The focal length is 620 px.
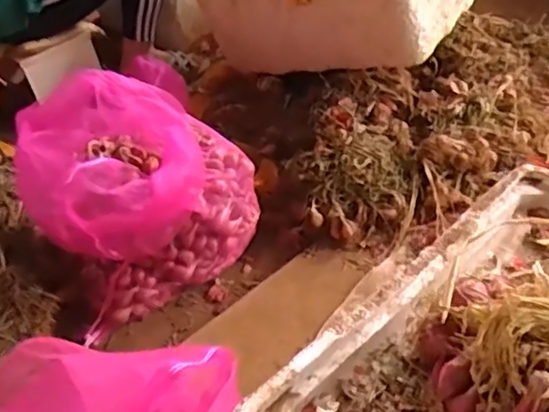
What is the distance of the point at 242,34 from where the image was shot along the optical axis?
1530 millimetres

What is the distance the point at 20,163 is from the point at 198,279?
345mm

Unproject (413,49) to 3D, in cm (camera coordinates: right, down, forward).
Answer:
(28.5, -32.2, 126.5)

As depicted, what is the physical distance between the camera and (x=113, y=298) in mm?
1052

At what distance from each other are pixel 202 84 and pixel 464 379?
4.214 ft

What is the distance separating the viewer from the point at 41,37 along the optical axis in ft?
4.813

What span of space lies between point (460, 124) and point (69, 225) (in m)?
0.761

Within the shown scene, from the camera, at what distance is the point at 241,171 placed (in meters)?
1.090

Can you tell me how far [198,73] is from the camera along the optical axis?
1.623 m

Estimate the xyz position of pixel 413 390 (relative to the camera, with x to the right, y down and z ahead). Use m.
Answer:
(0.107, 0.143, 0.475)

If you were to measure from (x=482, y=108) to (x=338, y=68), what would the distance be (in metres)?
0.344

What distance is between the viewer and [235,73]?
1612 mm

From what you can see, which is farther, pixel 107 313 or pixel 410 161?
pixel 410 161

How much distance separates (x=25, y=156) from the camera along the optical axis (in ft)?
3.364

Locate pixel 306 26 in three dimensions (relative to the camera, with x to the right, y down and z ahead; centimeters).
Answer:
(7.1, -39.9, 138.3)

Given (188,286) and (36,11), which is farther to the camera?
(36,11)

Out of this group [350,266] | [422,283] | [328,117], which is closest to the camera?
[422,283]

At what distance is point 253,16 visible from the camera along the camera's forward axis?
4.778 feet

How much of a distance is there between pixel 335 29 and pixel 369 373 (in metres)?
1.020

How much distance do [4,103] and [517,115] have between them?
4.101 feet

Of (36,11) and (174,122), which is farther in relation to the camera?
(36,11)

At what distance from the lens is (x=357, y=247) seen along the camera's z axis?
1.125 metres

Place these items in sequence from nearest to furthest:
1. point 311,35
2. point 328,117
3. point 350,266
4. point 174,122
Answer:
point 174,122, point 350,266, point 328,117, point 311,35
